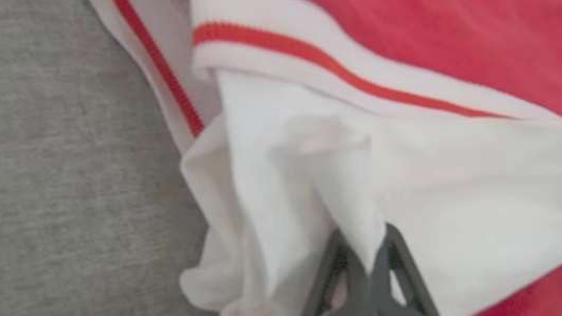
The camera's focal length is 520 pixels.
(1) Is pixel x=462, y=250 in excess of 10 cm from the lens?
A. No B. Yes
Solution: B
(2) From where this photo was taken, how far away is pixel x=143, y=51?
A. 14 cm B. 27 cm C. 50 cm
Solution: A
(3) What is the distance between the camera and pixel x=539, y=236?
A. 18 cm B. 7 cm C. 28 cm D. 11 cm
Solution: A
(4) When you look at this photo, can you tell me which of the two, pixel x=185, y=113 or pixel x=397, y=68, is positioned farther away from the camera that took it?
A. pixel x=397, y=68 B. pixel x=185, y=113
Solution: A
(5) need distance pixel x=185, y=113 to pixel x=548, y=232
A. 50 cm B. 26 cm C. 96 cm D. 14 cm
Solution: D
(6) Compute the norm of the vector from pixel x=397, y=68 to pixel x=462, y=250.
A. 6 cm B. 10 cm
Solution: A
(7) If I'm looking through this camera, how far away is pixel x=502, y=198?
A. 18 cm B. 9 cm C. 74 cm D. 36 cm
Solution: A
